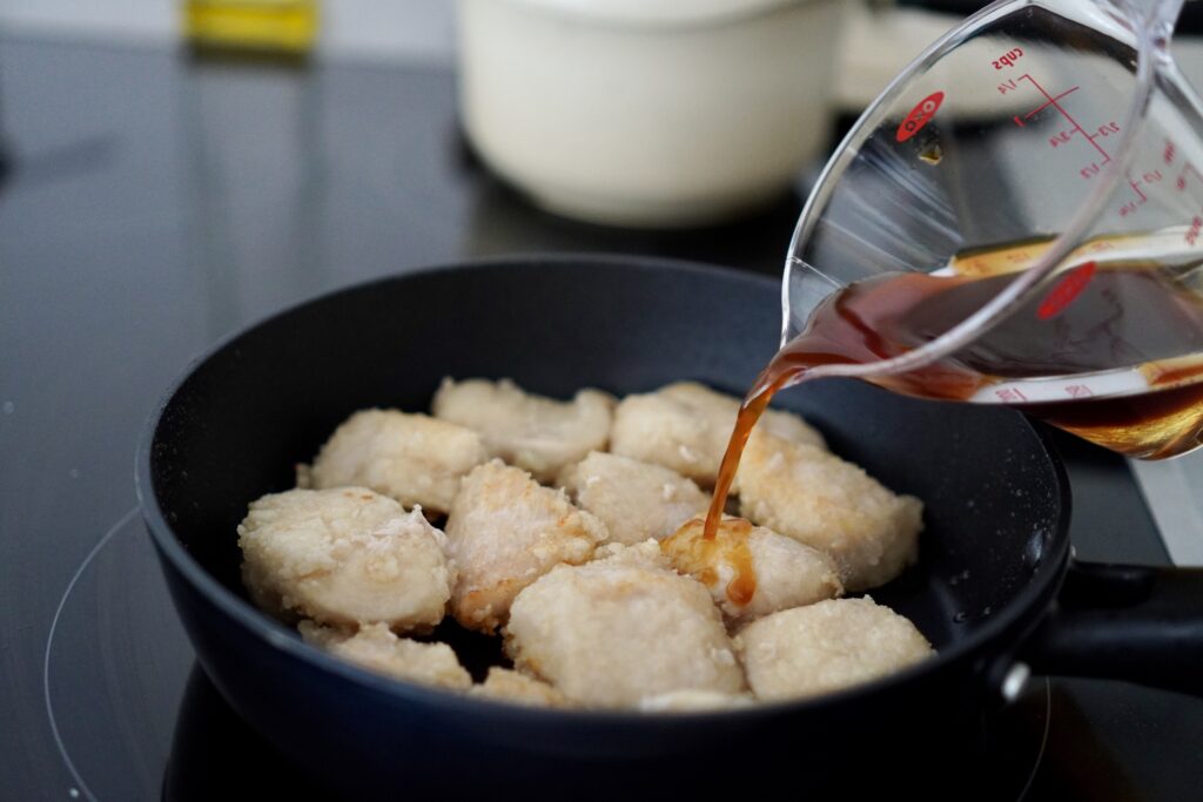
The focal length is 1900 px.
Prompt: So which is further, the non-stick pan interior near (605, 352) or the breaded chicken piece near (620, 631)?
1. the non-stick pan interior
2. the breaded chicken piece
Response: 1. the non-stick pan interior

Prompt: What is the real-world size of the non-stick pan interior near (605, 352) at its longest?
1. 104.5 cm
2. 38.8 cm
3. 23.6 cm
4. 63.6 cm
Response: 3. 23.6 cm

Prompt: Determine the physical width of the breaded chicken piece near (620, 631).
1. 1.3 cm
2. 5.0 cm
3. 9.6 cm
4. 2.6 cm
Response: 2. 5.0 cm

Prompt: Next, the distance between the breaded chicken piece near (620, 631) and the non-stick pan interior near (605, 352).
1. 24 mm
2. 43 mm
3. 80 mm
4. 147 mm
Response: 4. 147 mm

